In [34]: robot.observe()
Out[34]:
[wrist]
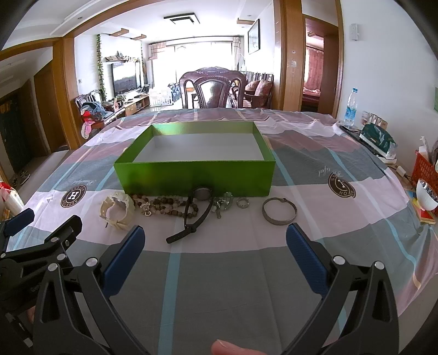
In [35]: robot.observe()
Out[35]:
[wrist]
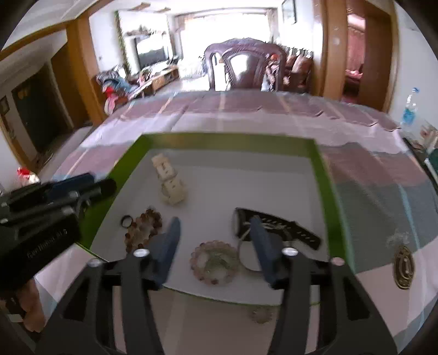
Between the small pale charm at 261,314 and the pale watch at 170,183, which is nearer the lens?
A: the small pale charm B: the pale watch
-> A
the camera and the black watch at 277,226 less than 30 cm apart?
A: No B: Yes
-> B
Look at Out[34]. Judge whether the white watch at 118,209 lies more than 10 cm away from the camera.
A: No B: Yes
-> B
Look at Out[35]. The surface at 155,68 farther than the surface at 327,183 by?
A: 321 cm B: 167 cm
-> A
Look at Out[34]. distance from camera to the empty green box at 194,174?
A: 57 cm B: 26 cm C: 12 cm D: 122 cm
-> B
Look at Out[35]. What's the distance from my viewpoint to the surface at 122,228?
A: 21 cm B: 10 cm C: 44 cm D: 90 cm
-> A
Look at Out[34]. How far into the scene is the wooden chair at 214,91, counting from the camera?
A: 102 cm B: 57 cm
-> A
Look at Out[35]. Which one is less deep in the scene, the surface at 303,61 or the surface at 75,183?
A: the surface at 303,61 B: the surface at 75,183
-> B
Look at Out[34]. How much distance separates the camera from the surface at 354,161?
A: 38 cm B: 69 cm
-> A
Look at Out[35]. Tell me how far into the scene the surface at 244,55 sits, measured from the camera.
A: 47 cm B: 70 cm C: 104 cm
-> B
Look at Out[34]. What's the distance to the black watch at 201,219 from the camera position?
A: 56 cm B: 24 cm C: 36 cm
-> B
